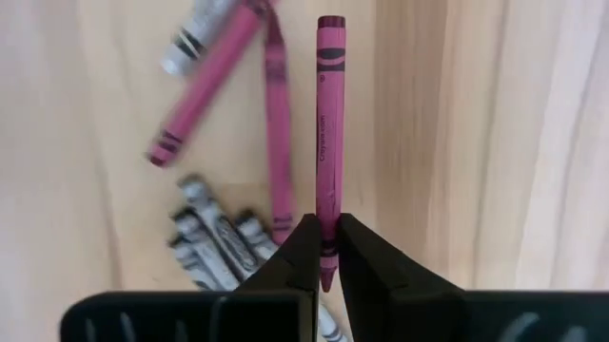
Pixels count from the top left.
1. Could you estimate how far the spot at (113, 130) is from the camera? [centimetres] Leave out the unit.
12.2
2. Does the gap between the lens and the spot at (80, 25) exceed 23cm?
no
3. camera to the spot at (366, 135) distance pls
[centimetres] Leave out the unit.
12.6
4. Quick one: the spot at (436, 270) or the spot at (451, 43), which is farther out from the camera?
spot at (436, 270)
